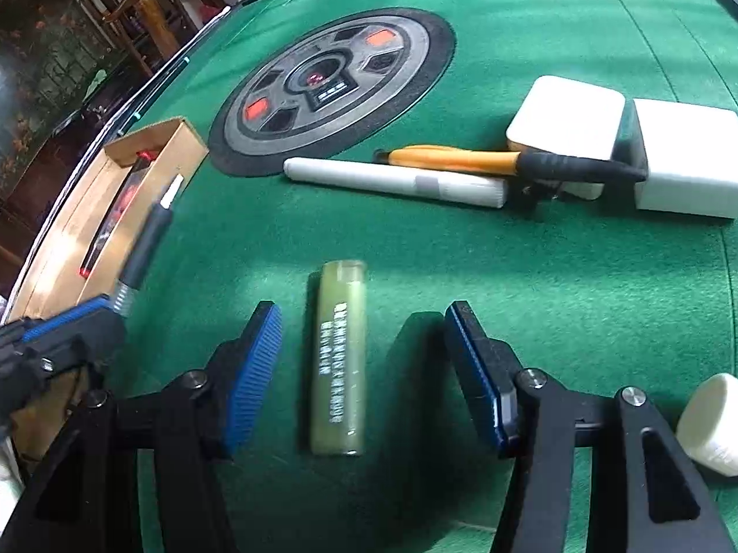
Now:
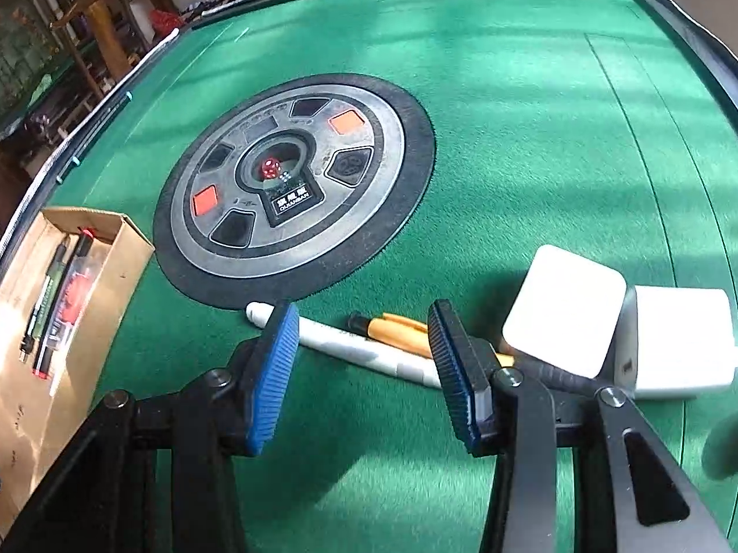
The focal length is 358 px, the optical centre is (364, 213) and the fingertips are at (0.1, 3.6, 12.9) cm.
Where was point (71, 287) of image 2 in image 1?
[125, 197]
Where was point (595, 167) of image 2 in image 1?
[600, 46]
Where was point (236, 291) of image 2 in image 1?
[279, 161]
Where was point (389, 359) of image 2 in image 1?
[407, 177]
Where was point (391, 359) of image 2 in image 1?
[409, 177]
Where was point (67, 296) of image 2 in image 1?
[121, 205]
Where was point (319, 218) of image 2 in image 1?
[354, 98]
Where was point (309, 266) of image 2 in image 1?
[343, 132]
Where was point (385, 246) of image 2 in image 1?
[410, 108]
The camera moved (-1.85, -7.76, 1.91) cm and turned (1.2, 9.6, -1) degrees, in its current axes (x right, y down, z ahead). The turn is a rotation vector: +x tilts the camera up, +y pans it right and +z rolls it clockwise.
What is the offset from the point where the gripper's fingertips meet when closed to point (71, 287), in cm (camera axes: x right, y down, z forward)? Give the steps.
Match in image 1: (125, 197)
Lens distortion: too large to triangulate
Depth by eye ≈ 22.2 cm
Right of the camera ≈ -24.8 cm
Down from the camera ≈ 6.2 cm
Offset = (right, down, depth) - fingertips = (-24.8, 6.2, 22.2) - (0.1, 3.6, 12.9) = (-24.9, 2.6, 9.3) cm
Between the fingers? no
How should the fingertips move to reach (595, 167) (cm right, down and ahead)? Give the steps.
Match in image 1: (600, 46)
Lens distortion: too large to triangulate
Depth by eye ≈ 19.1 cm
Right of the camera ≈ 14.7 cm
Down from the camera ≈ -2.9 cm
Offset = (right, down, depth) - fingertips = (14.7, -2.9, 19.1) - (0.1, 3.6, 12.9) = (14.6, -6.5, 6.2) cm
Between the fingers? no
